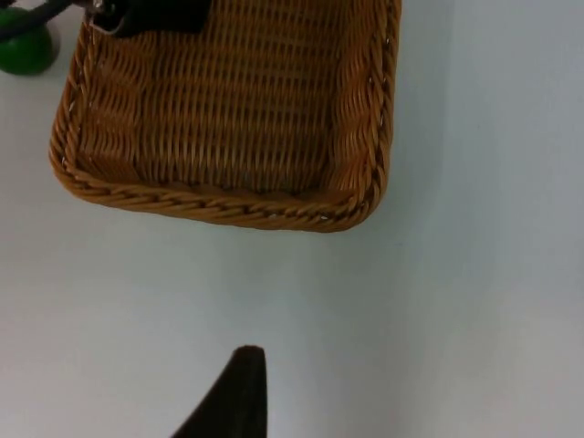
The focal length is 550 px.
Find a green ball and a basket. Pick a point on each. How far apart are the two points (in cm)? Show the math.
Green ball: pixel (27, 55), depth ≈ 37.6 cm
Basket: pixel (252, 122), depth ≈ 38.8 cm
Gap in the image plane ≈ 15.5 cm
Depth gap = 38.8 − 37.6 = 1.2 cm
Straight-line distance = √(gap in the image plane² + depth gap²) = √(15.5² + 1.2²) = 15.5 cm
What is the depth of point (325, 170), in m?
0.381
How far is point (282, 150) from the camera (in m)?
0.383
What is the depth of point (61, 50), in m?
0.408
